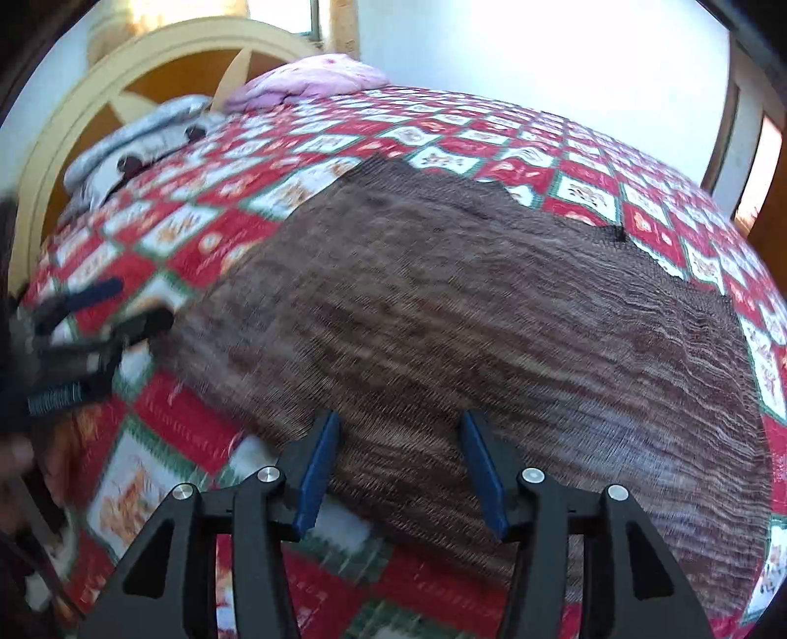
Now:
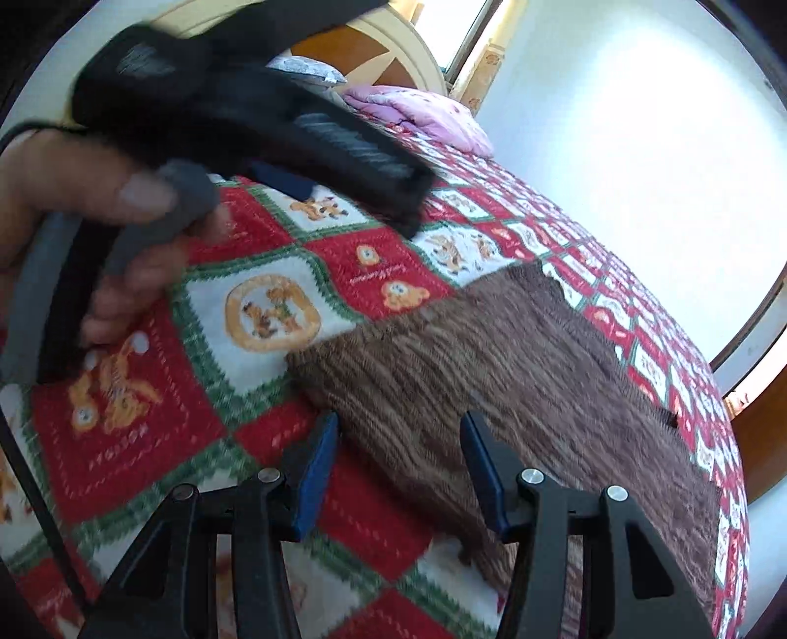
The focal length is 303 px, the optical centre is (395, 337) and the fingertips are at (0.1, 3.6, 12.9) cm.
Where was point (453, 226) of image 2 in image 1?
[306, 168]
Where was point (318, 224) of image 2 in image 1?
[175, 242]
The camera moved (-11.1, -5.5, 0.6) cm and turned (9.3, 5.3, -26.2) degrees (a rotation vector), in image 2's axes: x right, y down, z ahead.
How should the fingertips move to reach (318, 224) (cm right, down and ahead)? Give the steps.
Match in image 1: (175, 242)
Lens distortion: too large to triangulate
Estimated depth ≈ 20.7 cm
Right of the camera ≈ -5.7 cm
Down from the camera ≈ -8.3 cm
Offset = (right, down, depth) - fingertips = (-5.7, -8.3, 20.7) - (0.1, 3.6, 12.9) = (-5.8, -11.9, 7.8) cm
If I closed now, would that point be between the fingertips? no
